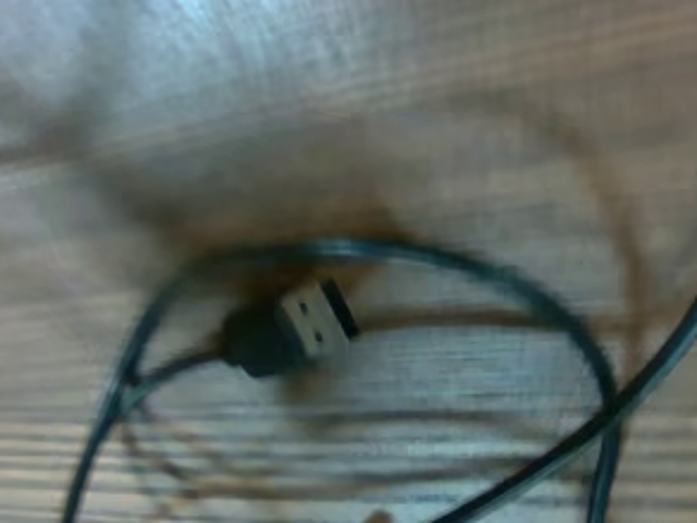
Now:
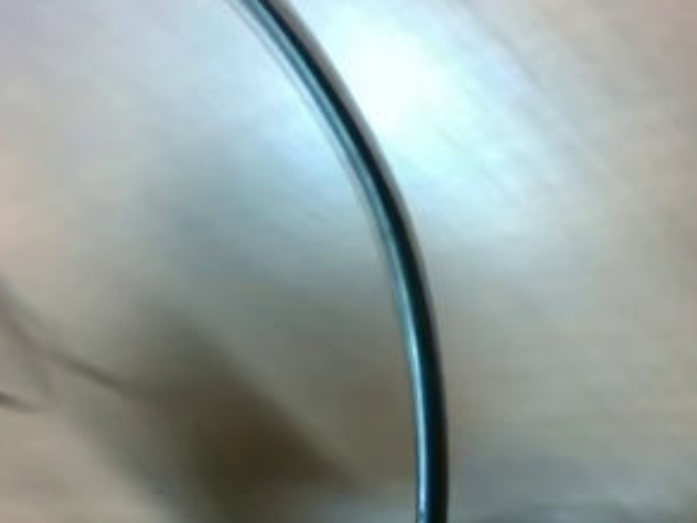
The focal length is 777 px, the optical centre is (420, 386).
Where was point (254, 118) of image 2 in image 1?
out of view
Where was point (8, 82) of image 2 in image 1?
out of view
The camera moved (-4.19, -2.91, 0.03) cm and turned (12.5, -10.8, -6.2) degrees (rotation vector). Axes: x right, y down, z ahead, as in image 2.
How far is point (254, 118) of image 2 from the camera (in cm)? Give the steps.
Match in image 1: out of view, so can't triangulate
Depth by eye ≈ 17.4 cm
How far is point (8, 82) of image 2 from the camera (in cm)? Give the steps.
Match in image 1: out of view, so can't triangulate
Depth by eye ≈ 21.9 cm
